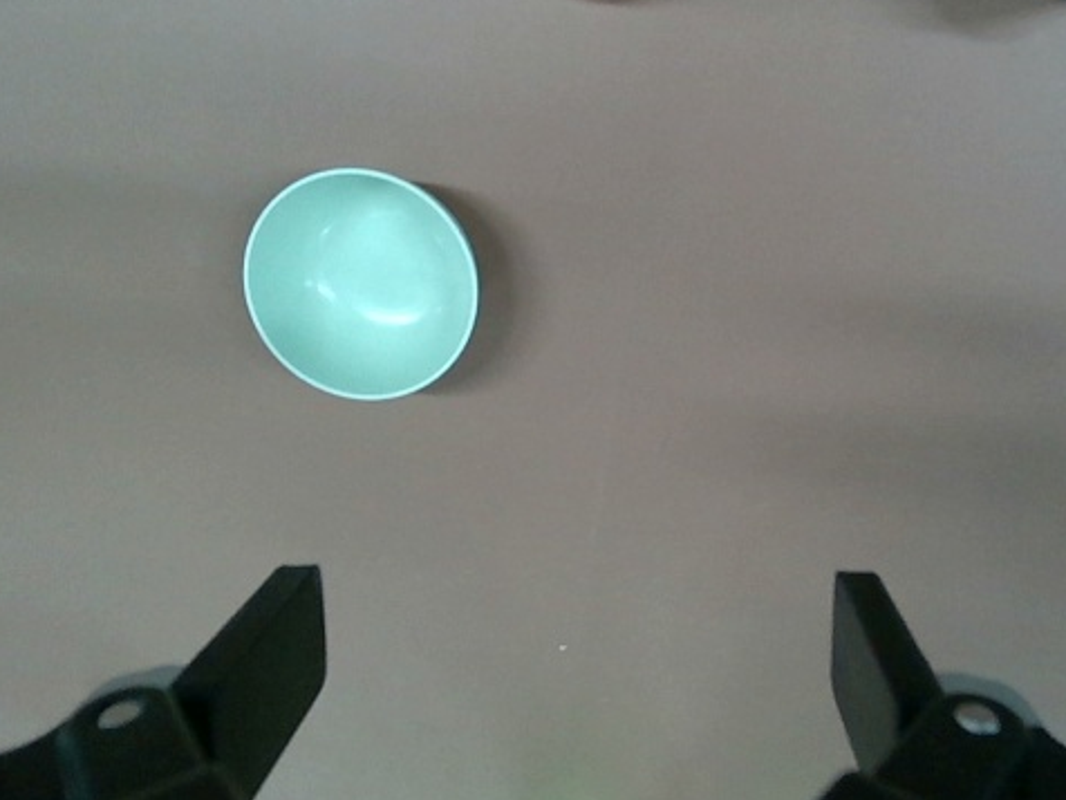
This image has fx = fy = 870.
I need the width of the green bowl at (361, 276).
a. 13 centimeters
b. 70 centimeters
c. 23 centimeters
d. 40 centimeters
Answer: a.
